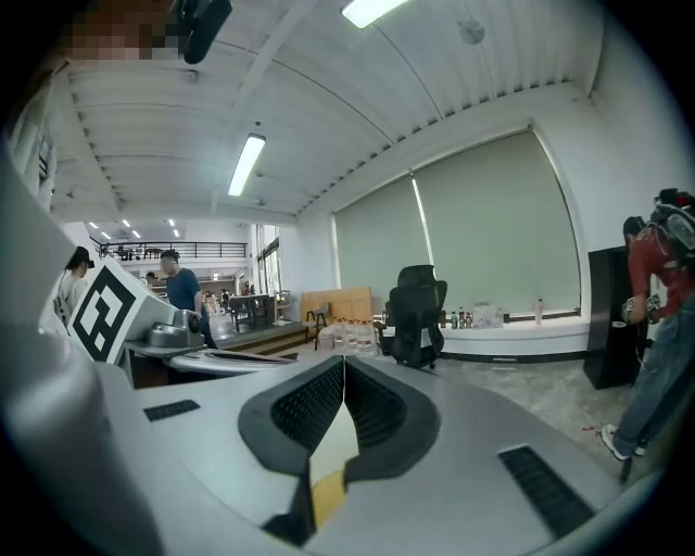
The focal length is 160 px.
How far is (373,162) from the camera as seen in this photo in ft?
7.533

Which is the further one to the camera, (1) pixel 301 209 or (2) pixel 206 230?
(2) pixel 206 230

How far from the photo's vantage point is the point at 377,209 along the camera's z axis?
264.9 centimetres

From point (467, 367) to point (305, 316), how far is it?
10.596ft

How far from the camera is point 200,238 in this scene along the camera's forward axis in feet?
19.568

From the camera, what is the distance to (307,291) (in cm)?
391.3

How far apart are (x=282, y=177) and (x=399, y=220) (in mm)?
2086

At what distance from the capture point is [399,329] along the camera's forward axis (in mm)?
1327

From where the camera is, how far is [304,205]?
11.809ft

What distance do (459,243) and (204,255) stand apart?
888.5 cm

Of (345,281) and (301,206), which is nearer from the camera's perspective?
(345,281)

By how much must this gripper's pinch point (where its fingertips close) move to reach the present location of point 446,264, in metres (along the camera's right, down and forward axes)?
(1.339, -0.209, 1.812)

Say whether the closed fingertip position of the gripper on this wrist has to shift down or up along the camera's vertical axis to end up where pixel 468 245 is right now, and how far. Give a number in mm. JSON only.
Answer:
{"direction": "up", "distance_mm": 429}

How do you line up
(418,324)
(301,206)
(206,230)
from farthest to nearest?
(206,230) → (301,206) → (418,324)

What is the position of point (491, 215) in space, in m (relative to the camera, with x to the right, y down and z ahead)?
(1.740, -0.721, 1.484)

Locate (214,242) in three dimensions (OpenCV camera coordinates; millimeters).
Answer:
(-5872, -1530, 6201)

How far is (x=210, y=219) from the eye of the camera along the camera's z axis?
2.738 metres

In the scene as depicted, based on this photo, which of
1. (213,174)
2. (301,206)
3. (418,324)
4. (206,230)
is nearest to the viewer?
(418,324)

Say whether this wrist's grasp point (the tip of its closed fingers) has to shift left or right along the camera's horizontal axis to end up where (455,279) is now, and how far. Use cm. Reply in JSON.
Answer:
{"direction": "right", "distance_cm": 141.9}

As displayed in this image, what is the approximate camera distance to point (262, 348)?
2.786 metres

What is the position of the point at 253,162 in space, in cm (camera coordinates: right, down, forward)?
(-106.4, -134.1, 154.8)

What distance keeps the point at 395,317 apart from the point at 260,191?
3176 millimetres

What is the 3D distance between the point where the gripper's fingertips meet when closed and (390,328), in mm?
2381

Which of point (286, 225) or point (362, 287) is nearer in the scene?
point (362, 287)

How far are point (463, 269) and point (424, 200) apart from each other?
1.107 m

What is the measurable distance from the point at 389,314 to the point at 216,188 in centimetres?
341.7

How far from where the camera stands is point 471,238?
5.508ft
